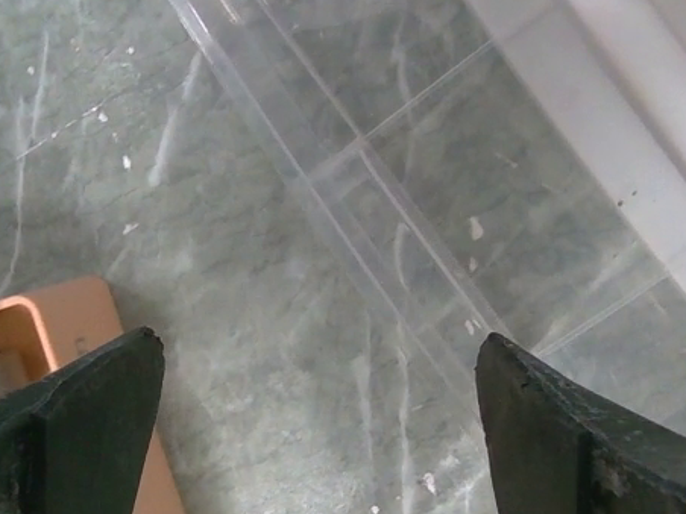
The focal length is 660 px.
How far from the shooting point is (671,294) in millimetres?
196

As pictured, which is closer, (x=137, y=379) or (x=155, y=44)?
(x=137, y=379)

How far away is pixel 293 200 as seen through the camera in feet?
0.668

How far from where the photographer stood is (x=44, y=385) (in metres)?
0.106

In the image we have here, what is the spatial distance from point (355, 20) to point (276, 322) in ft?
0.313

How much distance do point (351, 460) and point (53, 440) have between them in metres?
0.131

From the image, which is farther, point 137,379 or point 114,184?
point 114,184

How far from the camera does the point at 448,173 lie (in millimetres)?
199

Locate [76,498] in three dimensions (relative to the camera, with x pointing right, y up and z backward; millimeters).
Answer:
(-42, -38, -102)

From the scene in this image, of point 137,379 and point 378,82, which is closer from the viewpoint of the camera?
point 137,379

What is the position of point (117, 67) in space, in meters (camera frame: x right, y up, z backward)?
(-0.070, 0.059, -0.204)

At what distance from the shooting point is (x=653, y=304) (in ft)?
0.646

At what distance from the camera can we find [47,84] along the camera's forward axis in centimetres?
20.7

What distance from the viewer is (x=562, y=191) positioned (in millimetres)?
196

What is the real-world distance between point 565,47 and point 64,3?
153 mm

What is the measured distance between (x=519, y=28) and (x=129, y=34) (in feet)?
0.388

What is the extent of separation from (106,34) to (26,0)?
2.8cm

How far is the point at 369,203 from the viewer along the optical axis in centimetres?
20.2

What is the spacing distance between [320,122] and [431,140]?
3.4cm

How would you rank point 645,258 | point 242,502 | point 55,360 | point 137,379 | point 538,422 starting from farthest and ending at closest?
point 242,502 > point 645,258 > point 55,360 > point 137,379 > point 538,422

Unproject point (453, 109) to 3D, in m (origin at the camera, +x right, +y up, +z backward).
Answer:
(0.033, 0.044, -0.196)

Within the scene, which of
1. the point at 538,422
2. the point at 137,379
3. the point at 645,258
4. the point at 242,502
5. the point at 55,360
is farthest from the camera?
the point at 242,502

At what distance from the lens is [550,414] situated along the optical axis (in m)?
0.097
